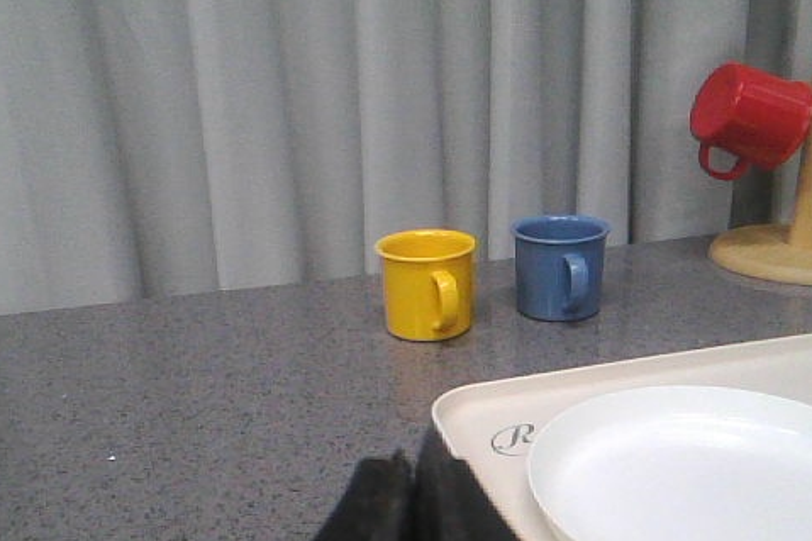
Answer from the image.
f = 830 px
Turning the photo upside down by flipping it top to bottom, on which side would the red mug appear, right or left?
=> right
In standard image coordinates, is the x value of the wooden mug tree less than half the image width?
=> no
